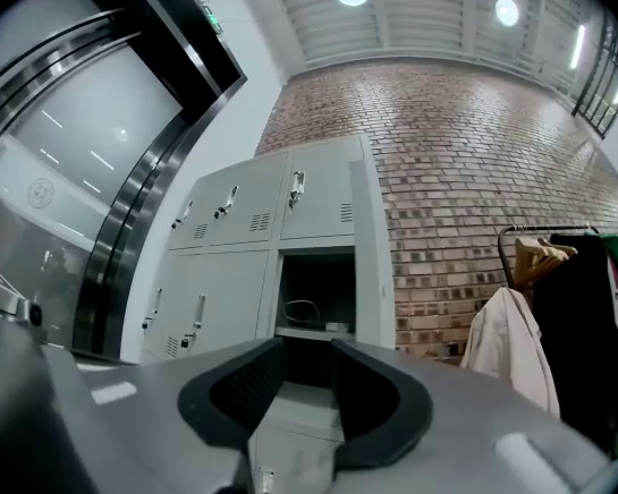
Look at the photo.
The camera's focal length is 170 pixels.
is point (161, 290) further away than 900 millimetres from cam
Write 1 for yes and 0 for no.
0
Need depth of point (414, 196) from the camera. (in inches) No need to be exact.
Estimated at 34 inches.
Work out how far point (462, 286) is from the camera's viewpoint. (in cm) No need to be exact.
It's 62 centimetres away.
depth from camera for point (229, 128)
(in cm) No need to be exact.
Close to 114 centimetres.
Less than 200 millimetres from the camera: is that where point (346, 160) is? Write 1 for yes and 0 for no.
0
